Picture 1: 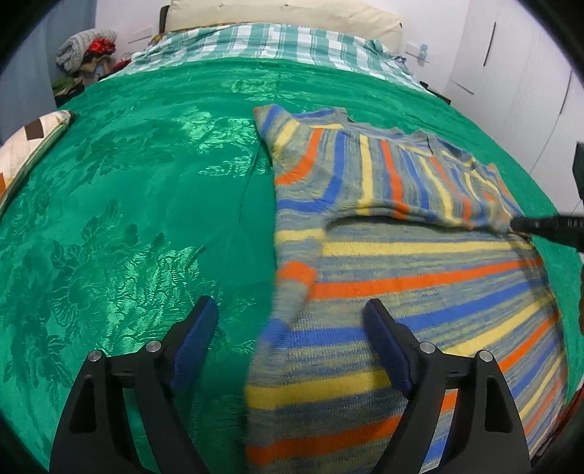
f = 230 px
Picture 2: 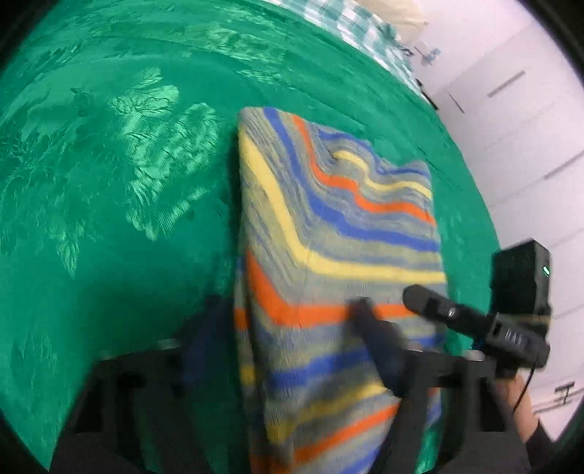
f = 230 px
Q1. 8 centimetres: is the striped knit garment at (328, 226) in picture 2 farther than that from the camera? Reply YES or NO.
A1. YES

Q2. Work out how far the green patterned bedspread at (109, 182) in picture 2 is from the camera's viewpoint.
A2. ~8.8 centimetres

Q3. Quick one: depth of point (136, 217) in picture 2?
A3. ~9.2 centimetres

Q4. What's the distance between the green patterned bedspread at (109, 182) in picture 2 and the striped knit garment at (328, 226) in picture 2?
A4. ~12.4 centimetres

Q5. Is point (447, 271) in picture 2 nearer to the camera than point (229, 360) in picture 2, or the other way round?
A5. point (229, 360) in picture 2

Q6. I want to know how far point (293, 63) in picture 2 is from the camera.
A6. ~22.6 centimetres

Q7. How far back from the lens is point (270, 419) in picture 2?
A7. ~7.5 centimetres

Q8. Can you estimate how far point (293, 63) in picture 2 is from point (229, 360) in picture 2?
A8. ~31.9 centimetres

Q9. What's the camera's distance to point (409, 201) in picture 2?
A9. ~17.2 centimetres

